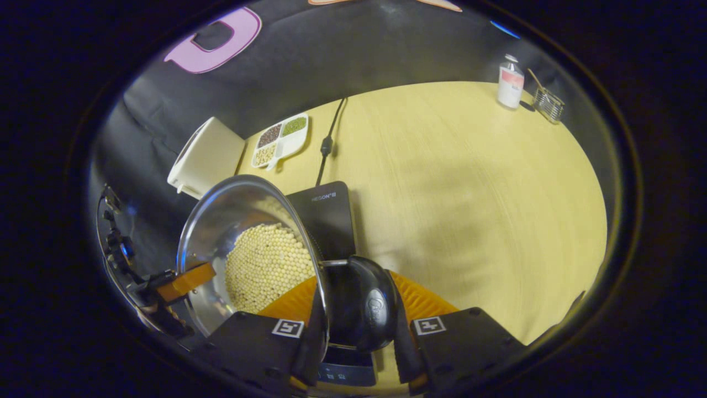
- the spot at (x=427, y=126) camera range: 29.3cm
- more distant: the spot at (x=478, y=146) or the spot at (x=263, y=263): the spot at (x=478, y=146)
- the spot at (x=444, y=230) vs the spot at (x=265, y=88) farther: the spot at (x=265, y=88)
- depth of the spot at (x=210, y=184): 30.8cm
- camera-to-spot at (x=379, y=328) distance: 7.5cm
